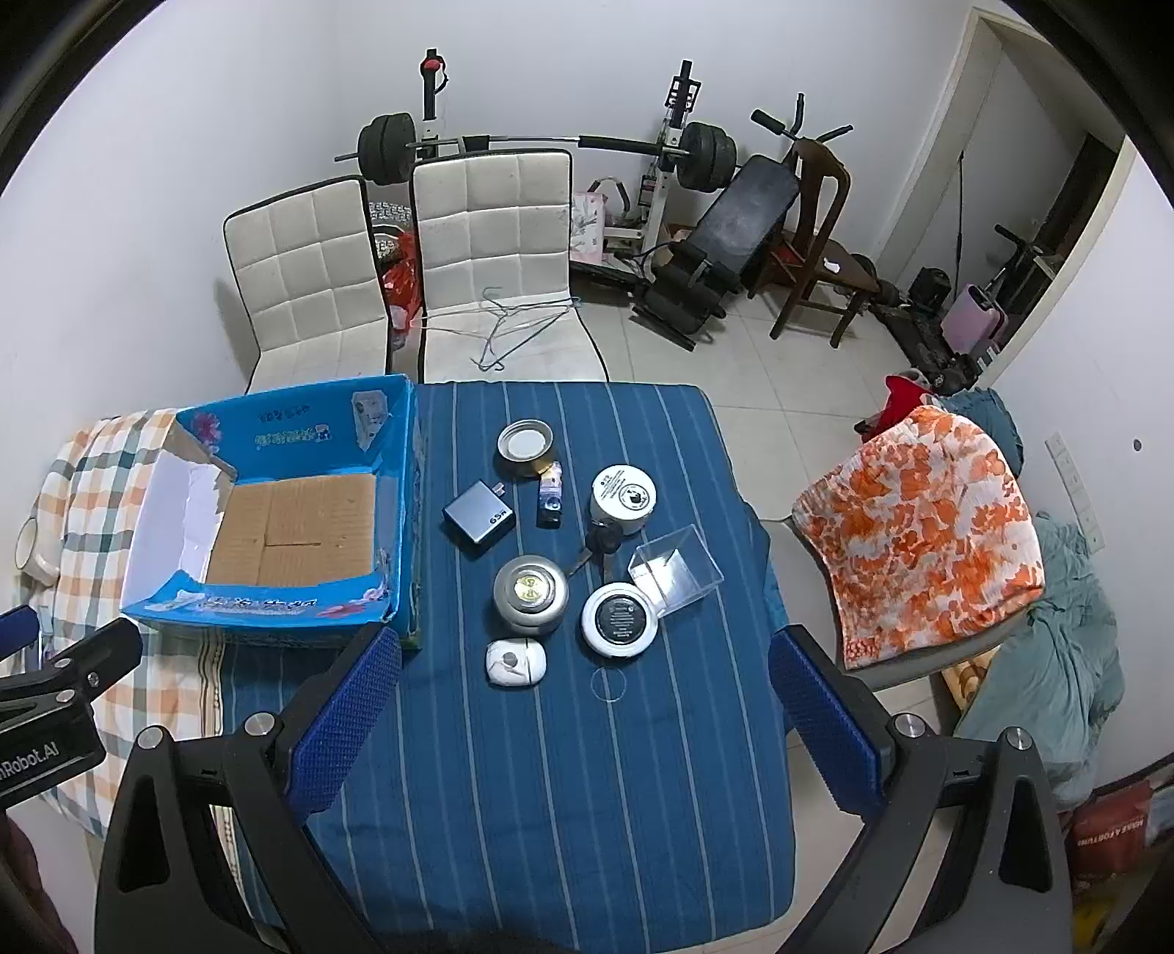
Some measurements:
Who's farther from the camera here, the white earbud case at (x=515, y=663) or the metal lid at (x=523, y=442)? the metal lid
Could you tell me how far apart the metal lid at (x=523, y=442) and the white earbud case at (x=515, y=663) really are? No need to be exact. around 9 in
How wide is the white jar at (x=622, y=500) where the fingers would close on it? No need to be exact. around 3 in
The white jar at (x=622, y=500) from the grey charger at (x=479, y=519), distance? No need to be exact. around 6 in
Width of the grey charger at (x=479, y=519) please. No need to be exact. around 2 in
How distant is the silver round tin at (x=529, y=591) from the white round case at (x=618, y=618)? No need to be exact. around 3 in
